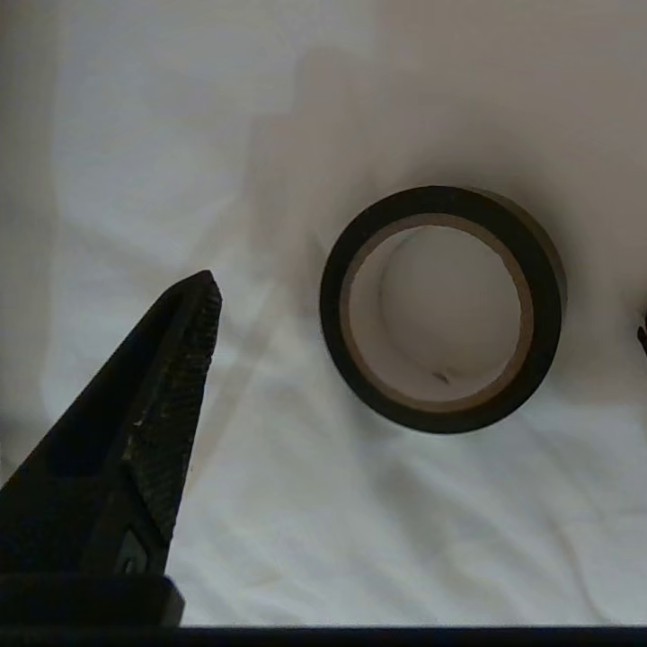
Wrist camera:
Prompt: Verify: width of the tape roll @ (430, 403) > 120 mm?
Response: no

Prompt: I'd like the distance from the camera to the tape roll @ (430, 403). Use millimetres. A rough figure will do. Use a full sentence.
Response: From where the picture was taken, the tape roll @ (430, 403) is about 139 mm away.

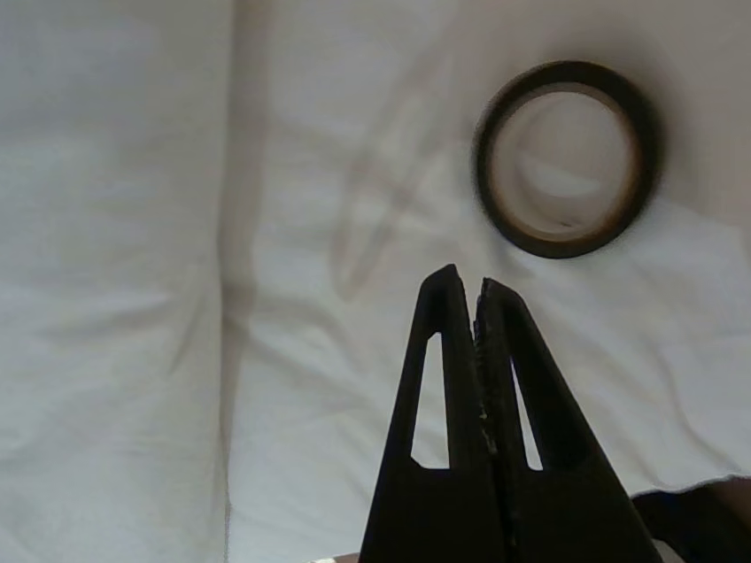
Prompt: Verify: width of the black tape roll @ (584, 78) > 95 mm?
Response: no

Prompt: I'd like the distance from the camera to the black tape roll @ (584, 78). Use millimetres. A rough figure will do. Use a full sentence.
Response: From where the picture was taken, the black tape roll @ (584, 78) is about 167 mm away.

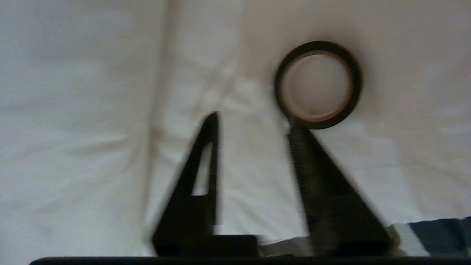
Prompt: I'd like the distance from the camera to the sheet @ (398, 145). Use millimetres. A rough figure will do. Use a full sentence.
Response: From where the picture was taken, the sheet @ (398, 145) is about 153 mm away.

